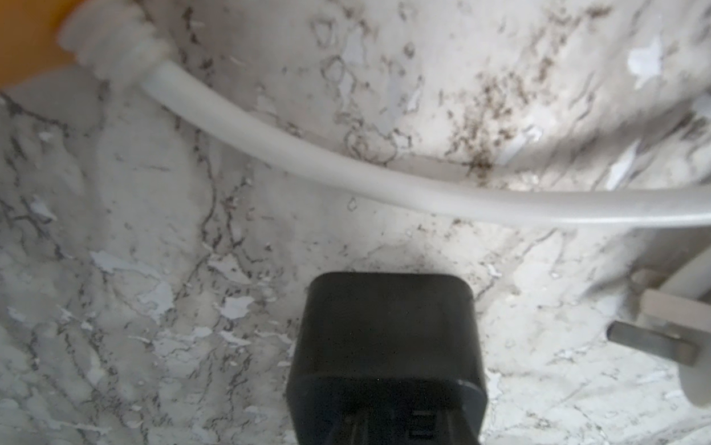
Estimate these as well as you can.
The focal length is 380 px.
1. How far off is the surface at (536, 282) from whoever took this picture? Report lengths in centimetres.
roughly 10 centimetres
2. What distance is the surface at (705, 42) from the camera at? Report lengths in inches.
roughly 3 inches
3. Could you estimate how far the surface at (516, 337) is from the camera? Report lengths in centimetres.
roughly 12 centimetres
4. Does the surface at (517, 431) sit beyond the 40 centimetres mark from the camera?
no
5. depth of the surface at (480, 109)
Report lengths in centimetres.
roughly 8 centimetres
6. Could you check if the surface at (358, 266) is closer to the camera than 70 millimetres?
no
